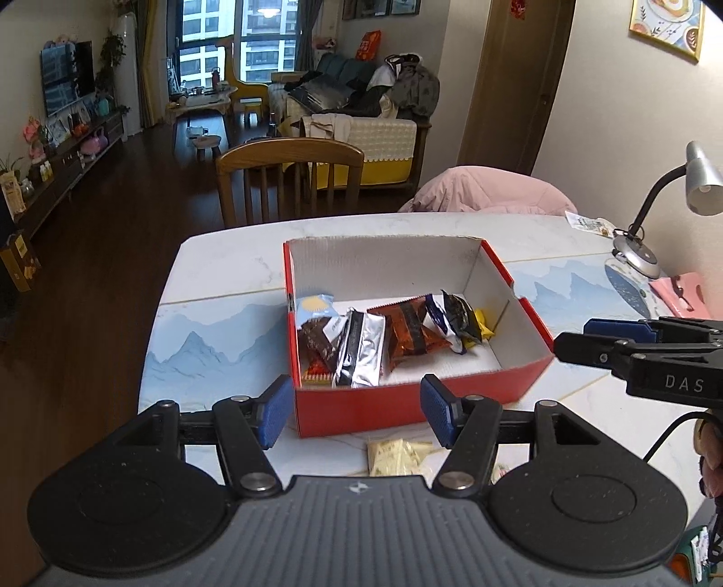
what's the real distance the pale yellow packet near x=398, y=456 to the desk lamp near x=637, y=255
(Unit: cm)

87.7

What's the range from the camera to the red cardboard box near x=407, y=407, in cm?

31.4

Is the wooden chair near x=291, y=152 nearer than 200 centimetres to the camera or not? Return a boolean.

true

Which object, the point at x=199, y=205 or the pink jacket near x=484, y=190, has more distance to the camera?

point at x=199, y=205

Figure out whether the desk lamp near x=637, y=255 or the point at x=244, y=27 is nearer the camera.

desk lamp near x=637, y=255

The point at x=479, y=141 is it farther from camera than the pale yellow packet near x=398, y=456? Return a boolean.

true

Which one is closer to the lens, the point at x=84, y=300 or the point at x=207, y=307, in this image?

point at x=207, y=307

